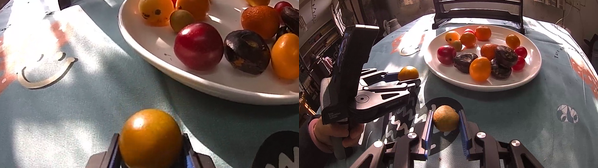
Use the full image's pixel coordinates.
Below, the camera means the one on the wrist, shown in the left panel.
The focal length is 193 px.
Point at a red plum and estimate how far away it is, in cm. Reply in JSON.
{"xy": [197, 46], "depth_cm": 13.9}
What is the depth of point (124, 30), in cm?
16.1
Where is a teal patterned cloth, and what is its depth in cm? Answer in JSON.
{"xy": [24, 116], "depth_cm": 15.3}
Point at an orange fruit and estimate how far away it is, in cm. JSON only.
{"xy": [149, 141], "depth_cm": 9.5}
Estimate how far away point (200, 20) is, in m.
0.207
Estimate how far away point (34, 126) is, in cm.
14.6
